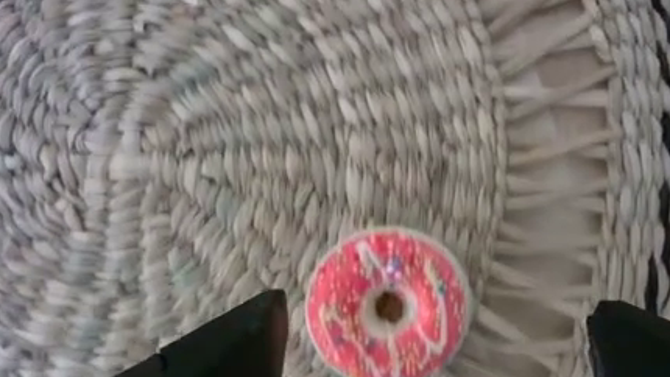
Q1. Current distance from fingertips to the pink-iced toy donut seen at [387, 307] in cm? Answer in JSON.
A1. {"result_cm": 4.1}

